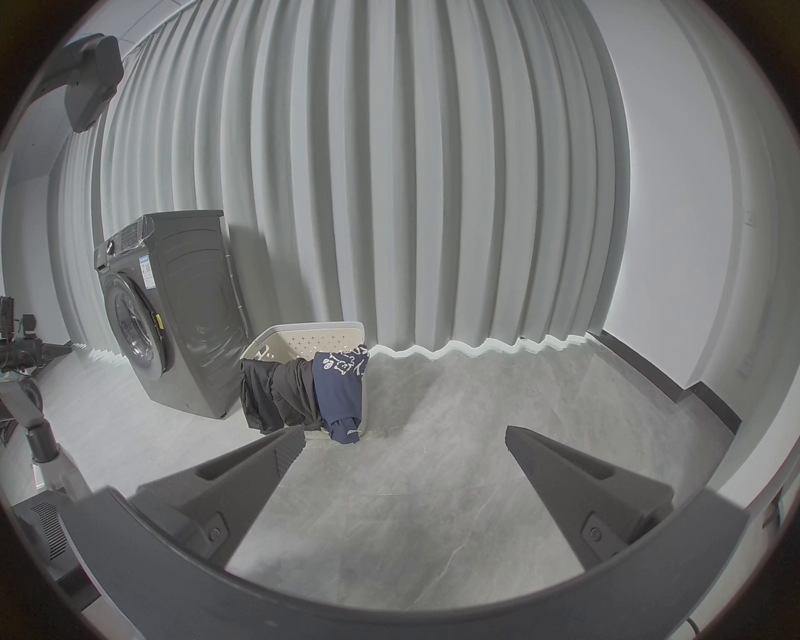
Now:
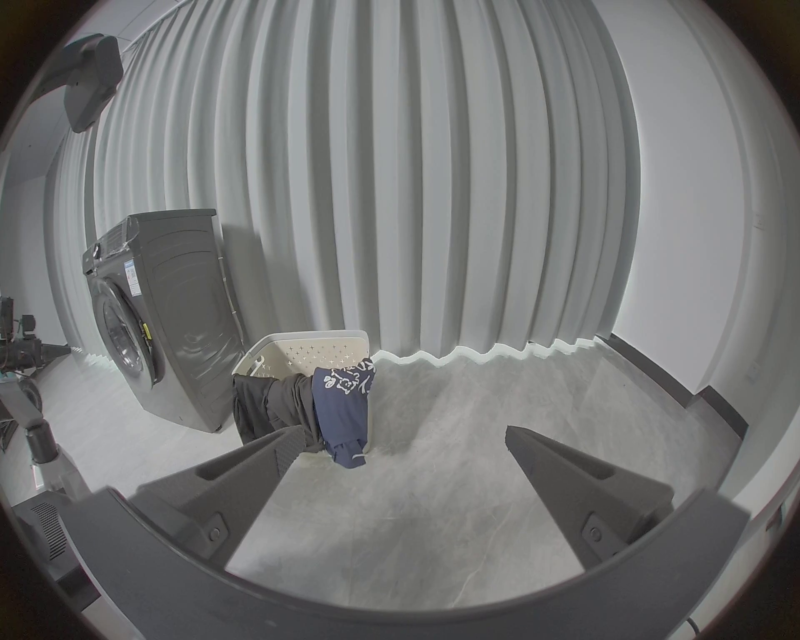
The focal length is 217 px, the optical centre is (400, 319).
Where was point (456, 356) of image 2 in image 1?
[449, 350]
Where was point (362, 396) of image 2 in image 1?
[357, 378]
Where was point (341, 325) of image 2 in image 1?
[340, 317]
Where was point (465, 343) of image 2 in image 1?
[458, 337]
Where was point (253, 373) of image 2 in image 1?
[259, 358]
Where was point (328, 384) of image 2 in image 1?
[326, 366]
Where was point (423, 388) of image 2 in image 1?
[417, 378]
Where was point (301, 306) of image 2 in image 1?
[302, 300]
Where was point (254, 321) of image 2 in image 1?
[258, 314]
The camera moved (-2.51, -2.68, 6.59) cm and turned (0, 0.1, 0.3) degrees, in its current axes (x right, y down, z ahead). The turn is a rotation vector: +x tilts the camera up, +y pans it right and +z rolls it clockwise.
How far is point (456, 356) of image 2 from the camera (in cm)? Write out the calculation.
Match in image 1: (449, 350)
Lens distortion: small
Corrected for the turn = (449, 350) rotated by (0, -0.1, -0.3) degrees = (449, 350)
Parallax in x = 449 − 456 = -7 px, too small to triangulate
Estimated depth ≈ 116.2 cm
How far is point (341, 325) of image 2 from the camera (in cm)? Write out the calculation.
Match in image 1: (340, 317)
Lens distortion: small
Corrected for the turn = (340, 317) rotated by (0, -0.1, -0.3) degrees = (340, 317)
Parallax in y = 317 − 325 = -8 px, too small to triangulate
Estimated depth ≈ 108.6 cm
